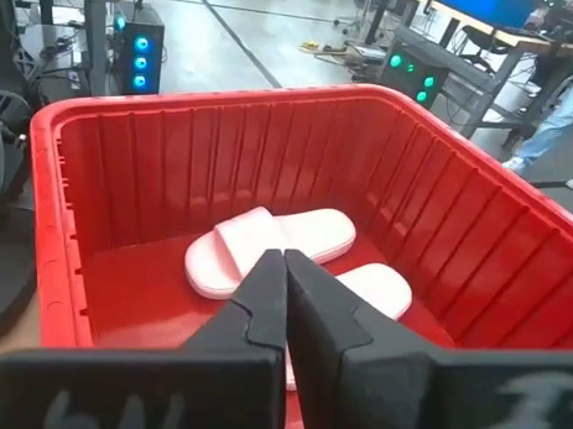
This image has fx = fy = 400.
Could you estimate how far the point at column 201, row 115 is from the camera?
A) 17.5 inches
B) 54.4 inches
C) 30.9 inches
D) 95.8 inches
Answer: A
Could you estimate how far the point at column 512, row 249 is from the camera?
A) 16.9 inches
B) 10.4 inches
C) 44.4 inches
D) 27.4 inches
Answer: A
Could you estimate how far the point at column 375, row 299 is from the camera?
A) 19.4 inches
B) 6.3 inches
C) 11.1 inches
Answer: A
Could you estimate how far the point at column 446, row 69 is from the camera?
A) 73.4 inches
B) 229.8 inches
C) 129.9 inches
Answer: C
Could you estimate how far the point at column 105, row 226 is from the camera?
A) 34.4 inches
B) 18.6 inches
Answer: B
